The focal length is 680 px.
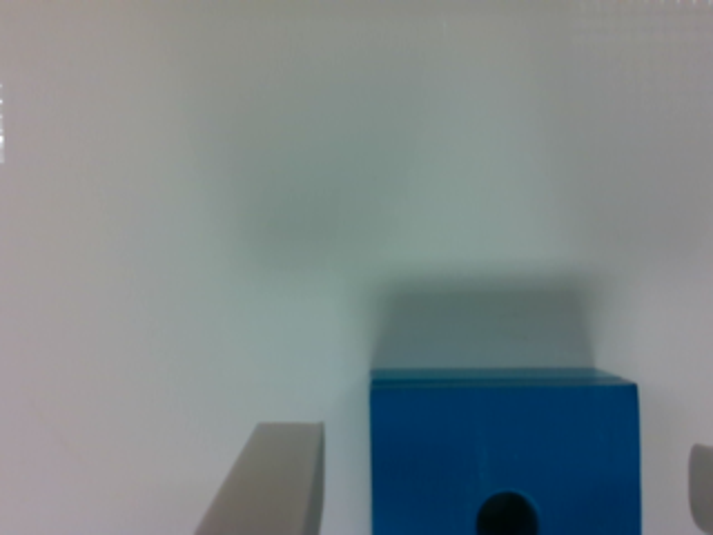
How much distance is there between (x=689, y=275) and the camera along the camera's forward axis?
0.660 feet

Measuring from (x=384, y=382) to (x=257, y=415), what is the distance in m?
0.043

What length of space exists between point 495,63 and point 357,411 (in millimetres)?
109

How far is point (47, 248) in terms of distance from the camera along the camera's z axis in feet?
0.654

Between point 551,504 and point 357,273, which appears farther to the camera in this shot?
point 357,273

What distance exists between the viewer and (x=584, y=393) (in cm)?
17.3

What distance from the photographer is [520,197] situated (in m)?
0.201

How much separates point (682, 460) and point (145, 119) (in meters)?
0.185

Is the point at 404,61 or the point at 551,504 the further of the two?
the point at 404,61

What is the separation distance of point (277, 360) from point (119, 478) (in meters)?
0.057

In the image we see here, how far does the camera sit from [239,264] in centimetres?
20.0

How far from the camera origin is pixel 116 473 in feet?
0.656

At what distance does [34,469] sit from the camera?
0.200 metres

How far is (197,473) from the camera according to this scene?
0.200 meters

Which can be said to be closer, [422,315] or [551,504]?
[551,504]

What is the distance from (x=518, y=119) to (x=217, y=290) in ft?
0.332

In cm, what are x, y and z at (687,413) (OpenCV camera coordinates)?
(9.6, 4.3, 20.1)

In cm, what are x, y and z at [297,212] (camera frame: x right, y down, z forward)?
(-1.8, -1.6, 20.0)

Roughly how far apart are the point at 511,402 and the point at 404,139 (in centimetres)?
8.1

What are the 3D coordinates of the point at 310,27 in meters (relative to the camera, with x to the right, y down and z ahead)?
(-0.014, -0.069, 0.200)

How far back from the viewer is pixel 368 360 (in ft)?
0.658
